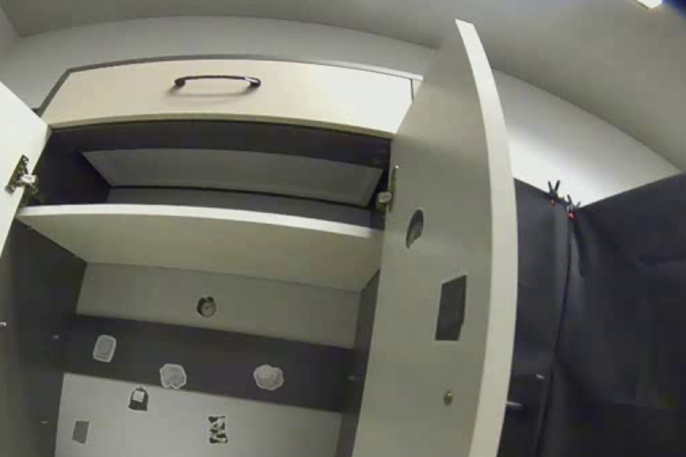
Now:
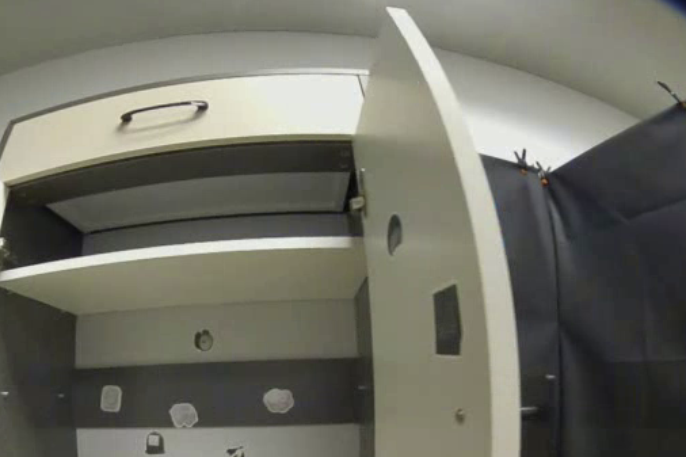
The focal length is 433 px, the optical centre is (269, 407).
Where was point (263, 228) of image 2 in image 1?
[288, 209]
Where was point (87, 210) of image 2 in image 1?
[120, 164]
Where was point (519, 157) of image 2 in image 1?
[552, 188]
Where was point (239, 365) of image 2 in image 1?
[236, 337]
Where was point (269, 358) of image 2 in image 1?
[267, 335]
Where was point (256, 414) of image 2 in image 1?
[244, 387]
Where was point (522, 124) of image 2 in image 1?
[562, 156]
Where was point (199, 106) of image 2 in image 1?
[253, 83]
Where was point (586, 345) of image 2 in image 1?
[578, 377]
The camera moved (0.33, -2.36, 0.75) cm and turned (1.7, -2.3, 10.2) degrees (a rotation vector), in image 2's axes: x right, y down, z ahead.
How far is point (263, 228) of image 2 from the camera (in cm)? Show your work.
In image 1: (288, 209)
Lens distortion: too large to triangulate
Estimated depth ≈ 71.8 cm
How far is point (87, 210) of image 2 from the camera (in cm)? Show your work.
In image 1: (120, 164)
Lens distortion: too large to triangulate
Estimated depth ≈ 61.8 cm
